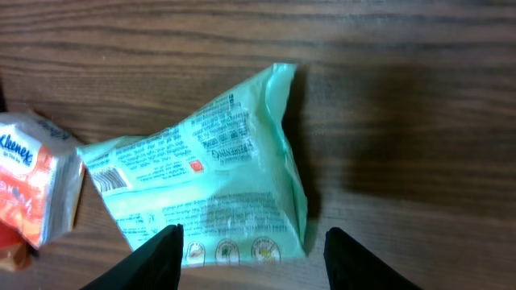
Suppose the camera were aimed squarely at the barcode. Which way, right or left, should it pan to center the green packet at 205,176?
right

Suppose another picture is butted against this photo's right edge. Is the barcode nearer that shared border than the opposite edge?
no

